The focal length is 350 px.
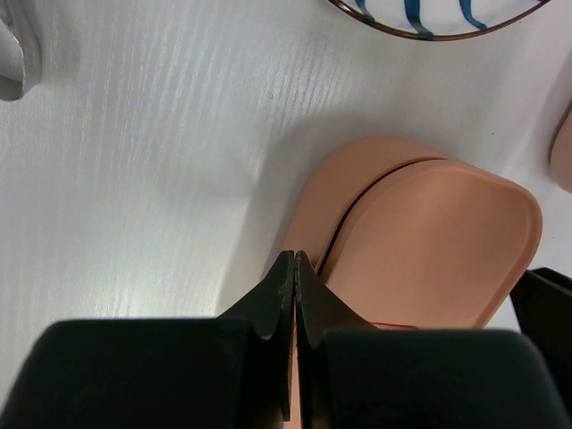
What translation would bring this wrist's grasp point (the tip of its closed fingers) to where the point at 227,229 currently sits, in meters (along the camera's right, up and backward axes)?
(-0.032, 0.012, -0.024)

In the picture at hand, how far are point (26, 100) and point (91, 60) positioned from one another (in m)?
0.027

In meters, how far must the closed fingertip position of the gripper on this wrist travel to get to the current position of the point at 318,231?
0.017

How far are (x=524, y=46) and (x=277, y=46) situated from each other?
13.2 centimetres

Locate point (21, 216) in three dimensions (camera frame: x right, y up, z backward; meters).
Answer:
(-0.109, -0.001, -0.140)

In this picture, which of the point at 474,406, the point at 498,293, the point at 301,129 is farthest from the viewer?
the point at 498,293

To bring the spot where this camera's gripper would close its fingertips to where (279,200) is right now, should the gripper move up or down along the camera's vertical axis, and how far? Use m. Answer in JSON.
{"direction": "up", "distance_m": 0.026}

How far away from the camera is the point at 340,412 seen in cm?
3.0

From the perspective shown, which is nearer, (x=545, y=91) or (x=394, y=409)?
(x=394, y=409)

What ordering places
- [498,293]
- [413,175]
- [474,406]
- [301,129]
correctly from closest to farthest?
[474,406] < [413,175] < [301,129] < [498,293]

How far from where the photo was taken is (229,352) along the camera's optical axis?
0.113 ft

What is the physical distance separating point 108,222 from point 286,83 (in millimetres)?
98

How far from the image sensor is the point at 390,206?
14.4 cm

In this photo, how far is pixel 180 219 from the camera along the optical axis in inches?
6.41

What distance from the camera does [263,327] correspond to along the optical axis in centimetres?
7.4

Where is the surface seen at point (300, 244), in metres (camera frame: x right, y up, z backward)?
(0.005, -0.014, -0.162)

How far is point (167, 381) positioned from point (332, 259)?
0.366 ft

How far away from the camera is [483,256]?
17.2 centimetres

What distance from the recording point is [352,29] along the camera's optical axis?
146 millimetres

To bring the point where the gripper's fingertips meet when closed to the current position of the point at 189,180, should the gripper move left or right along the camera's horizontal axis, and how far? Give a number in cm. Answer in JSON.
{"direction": "left", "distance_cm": 4.6}

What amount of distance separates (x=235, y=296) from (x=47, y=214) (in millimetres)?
99

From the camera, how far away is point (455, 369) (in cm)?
3.1

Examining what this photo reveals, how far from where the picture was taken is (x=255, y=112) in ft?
0.492

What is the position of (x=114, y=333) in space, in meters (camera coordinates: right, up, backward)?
(-0.017, -0.012, -0.034)

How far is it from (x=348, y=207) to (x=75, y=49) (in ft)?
0.368

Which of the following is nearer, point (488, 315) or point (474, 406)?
point (474, 406)
